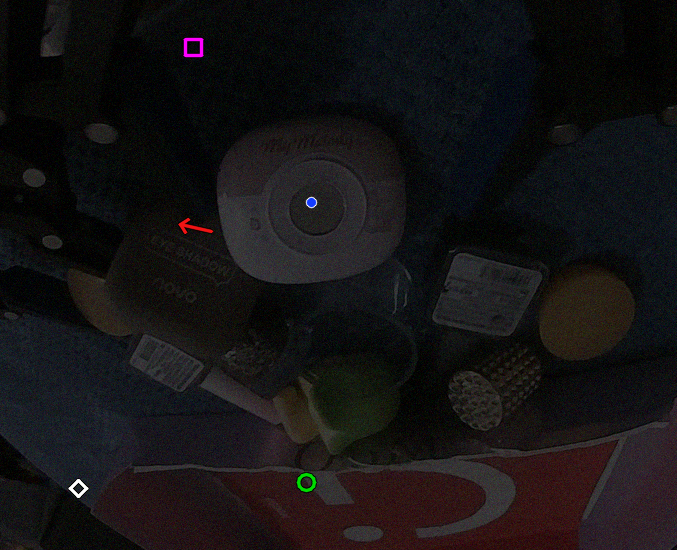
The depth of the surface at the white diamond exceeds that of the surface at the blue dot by 0.26 meters.
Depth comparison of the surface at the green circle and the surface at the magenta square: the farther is the surface at the green circle.
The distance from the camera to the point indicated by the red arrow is 0.12 meters.
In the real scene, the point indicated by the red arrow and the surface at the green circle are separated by 0.19 meters, point to point.
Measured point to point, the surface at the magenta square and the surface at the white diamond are 0.47 meters apart.
